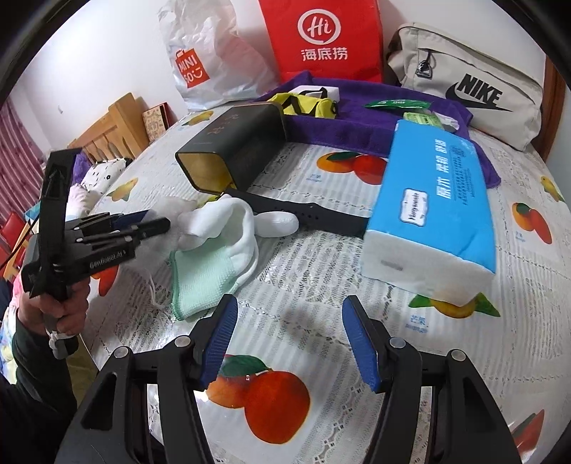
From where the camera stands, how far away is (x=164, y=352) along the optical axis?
65 millimetres

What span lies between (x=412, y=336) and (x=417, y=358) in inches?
2.82

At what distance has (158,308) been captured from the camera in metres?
0.167

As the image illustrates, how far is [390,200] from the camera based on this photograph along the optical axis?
0.121 m

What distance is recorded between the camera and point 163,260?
0.645 ft

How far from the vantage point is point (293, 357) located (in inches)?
5.15

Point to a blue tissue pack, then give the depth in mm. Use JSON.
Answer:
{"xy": [435, 200], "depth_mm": 111}

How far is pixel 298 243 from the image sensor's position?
0.596 feet

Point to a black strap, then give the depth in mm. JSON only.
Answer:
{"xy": [314, 214], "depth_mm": 196}

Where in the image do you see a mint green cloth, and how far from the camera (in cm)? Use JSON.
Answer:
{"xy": [200, 275], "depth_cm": 16.8}

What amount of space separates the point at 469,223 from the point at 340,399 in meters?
0.133

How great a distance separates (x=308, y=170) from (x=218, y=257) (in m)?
0.138

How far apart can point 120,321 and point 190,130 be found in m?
0.392

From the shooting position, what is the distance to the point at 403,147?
0.148 m

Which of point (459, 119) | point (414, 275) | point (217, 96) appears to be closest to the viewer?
point (414, 275)

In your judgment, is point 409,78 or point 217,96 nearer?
point 409,78

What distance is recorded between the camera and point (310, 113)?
278 millimetres

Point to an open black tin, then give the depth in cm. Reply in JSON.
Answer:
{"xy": [232, 154], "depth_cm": 19.2}

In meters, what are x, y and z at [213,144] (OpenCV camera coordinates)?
(-0.075, -0.096, 0.190)

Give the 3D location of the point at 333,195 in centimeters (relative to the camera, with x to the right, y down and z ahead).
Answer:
(4.2, -4.6, 20.8)

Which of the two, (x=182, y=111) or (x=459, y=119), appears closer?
(x=459, y=119)

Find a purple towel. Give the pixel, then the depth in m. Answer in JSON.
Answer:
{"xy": [357, 125], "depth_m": 0.215}
